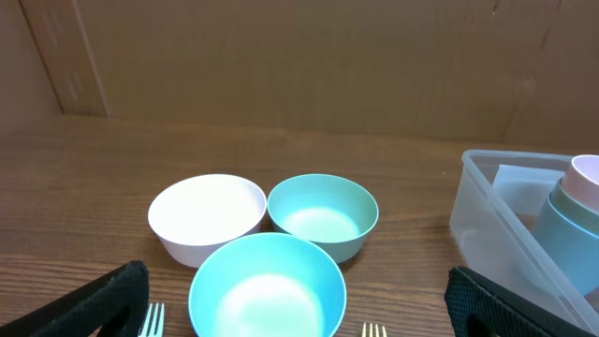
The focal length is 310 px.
Looking at this image, would you say the blue bowl near <267, 293> sits to the right of the gripper? Yes or no?
no
Which 3D move takes the blue bowl near <267, 293> to the blue cup near <568, 242>, stated as camera left/right, up/down and forward/back distances? Measure in millimeters.
right by 260 mm, up by 50 mm and back by 19 mm
Camera-relative depth: does the green cup near <323, 209> move closer or farther to get to the pale pink cup near <581, 178>?
closer
